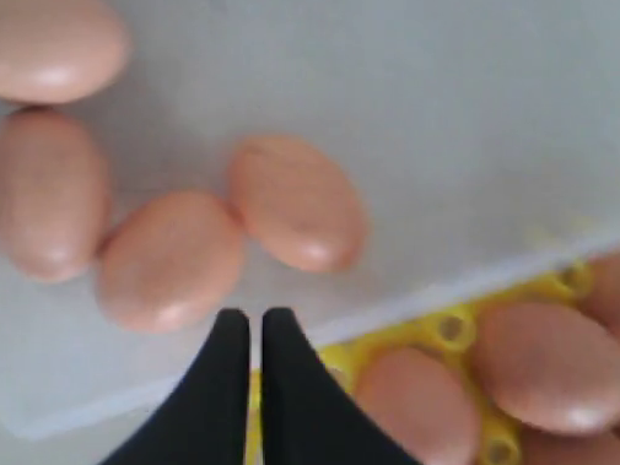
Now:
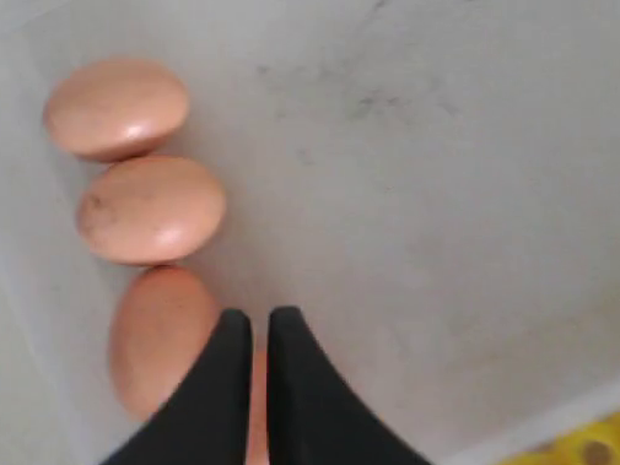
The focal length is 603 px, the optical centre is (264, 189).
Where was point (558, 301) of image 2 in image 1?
[433, 187]
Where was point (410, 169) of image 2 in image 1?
[325, 38]
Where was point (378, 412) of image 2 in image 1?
[254, 276]
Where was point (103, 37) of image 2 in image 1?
out of view
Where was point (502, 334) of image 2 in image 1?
[380, 213]
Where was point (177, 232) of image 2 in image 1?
[67, 71]
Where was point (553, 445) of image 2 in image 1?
[411, 317]
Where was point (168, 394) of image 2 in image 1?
[47, 253]
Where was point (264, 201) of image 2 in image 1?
[163, 47]
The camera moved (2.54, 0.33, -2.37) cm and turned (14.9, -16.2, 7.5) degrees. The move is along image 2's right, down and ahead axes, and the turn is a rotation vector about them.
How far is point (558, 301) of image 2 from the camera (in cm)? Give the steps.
Same point in image 1: (433, 187)
Lens distortion: small
With the camera's turn undone = (433, 187) rotated by (-14.9, 16.2, -7.5) degrees = (657, 320)
Disparity in x = 657 − 558 = 99 px
Pixels from centre = 657 − 264 = 393 px
Depth = (focal length × move right − pixels from centre × move ahead) ÷ disparity = (603 × 2.54 − 393 × (-2.37)) ÷ 99 = (1531.62 − (-931.41)) ÷ 99 = 2463.03 ÷ 99 = 24.9 cm
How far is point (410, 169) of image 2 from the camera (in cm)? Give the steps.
Same point in image 1: (325, 38)
Lens distortion: small
With the camera's turn undone = (325, 38) rotated by (-14.9, 16.2, -7.5) degrees = (491, 175)
Disparity in x = 491 − 410 = 81 px
Pixels from centre = 491 − 264 = 227 px
Depth = (focal length × move right − pixels from centre × move ahead) ÷ disparity = (603 × 2.54 − 227 × (-2.37)) ÷ 81 = (1531.62 − (-537.99)) ÷ 81 = 2069.61 ÷ 81 = 25.6 cm
